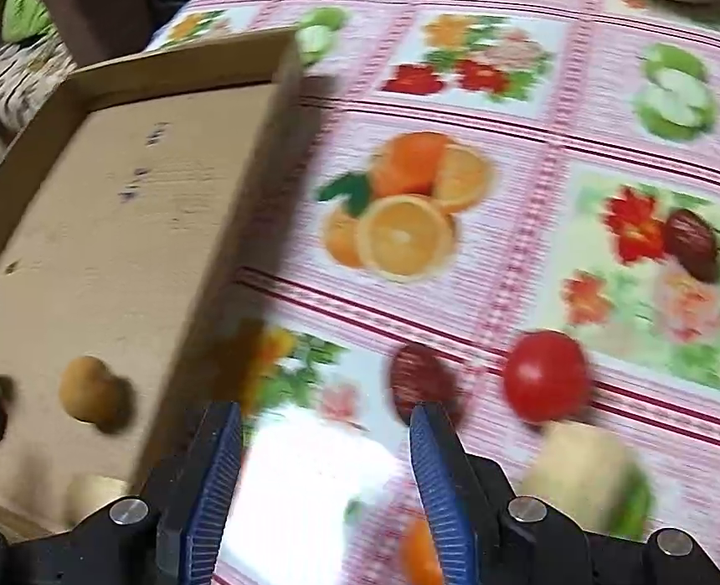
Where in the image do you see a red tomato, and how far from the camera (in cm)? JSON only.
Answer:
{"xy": [545, 376], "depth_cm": 15.2}

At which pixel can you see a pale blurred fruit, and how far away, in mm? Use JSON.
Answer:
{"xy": [585, 467], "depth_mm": 130}

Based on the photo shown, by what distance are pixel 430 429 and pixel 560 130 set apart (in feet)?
0.622

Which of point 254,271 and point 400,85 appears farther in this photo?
point 400,85

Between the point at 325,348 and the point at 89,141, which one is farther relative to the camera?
the point at 89,141

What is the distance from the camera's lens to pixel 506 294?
0.655ft

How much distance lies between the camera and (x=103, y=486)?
0.532 ft

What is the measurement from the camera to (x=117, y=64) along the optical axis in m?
0.315

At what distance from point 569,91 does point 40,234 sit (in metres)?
0.330

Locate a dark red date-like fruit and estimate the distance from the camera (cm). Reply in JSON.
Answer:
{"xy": [422, 379], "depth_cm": 17.2}

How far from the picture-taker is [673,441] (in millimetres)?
151

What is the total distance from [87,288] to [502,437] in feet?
0.708

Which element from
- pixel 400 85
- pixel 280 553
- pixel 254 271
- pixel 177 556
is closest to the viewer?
pixel 177 556

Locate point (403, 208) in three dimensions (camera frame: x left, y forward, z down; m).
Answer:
(-0.020, 0.235, -0.038)

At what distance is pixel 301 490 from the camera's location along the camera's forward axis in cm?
17.6

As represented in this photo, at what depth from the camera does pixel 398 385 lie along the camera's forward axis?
17.3cm

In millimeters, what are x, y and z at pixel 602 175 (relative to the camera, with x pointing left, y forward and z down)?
(-113, 217, -53)

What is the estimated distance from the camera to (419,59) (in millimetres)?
293

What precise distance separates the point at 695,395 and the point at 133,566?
0.595ft

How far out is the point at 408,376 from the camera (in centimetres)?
17.3

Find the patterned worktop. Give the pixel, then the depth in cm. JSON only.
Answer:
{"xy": [518, 56], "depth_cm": 27.2}
